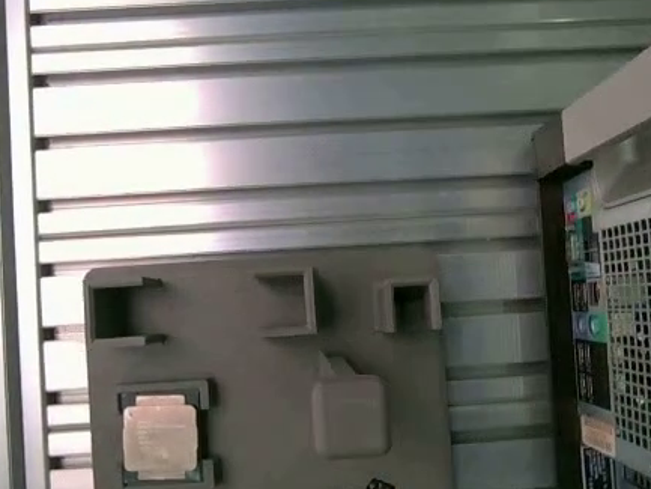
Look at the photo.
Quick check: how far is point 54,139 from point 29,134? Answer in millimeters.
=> 16mm
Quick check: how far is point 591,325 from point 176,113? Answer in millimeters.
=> 279mm
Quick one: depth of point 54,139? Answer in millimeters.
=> 378mm
